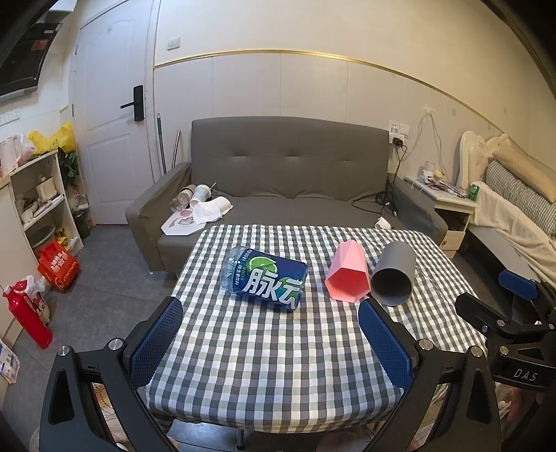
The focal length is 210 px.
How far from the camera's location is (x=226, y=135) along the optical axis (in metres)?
1.059

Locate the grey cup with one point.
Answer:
(394, 274)

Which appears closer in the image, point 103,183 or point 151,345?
point 151,345

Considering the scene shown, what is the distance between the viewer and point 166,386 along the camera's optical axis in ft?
0.582

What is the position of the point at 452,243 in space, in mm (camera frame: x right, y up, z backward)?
(1270, -35, -1076)

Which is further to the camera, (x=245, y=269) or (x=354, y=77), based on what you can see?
(x=354, y=77)

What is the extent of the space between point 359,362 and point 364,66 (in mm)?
1405

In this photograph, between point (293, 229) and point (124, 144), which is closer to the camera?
point (293, 229)

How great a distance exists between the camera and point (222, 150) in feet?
3.575

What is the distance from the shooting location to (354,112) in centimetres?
102.7

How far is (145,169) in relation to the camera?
1.242 meters

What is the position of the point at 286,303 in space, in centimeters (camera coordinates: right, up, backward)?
(2.1, -8.0, -25.7)

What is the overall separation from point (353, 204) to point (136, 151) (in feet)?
4.716

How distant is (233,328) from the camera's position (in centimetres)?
25.9

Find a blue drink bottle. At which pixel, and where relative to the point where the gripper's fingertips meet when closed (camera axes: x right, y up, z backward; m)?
(267, 278), offset (-0.002, -0.015, -0.132)

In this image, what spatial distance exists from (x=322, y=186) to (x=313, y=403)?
1.097 meters

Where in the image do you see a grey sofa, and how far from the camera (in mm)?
(288, 181), 1136 mm

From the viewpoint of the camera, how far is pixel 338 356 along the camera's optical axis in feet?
0.727

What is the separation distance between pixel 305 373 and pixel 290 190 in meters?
1.038

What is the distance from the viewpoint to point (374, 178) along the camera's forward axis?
110.3 cm

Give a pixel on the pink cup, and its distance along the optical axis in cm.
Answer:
(347, 274), 28.1 cm
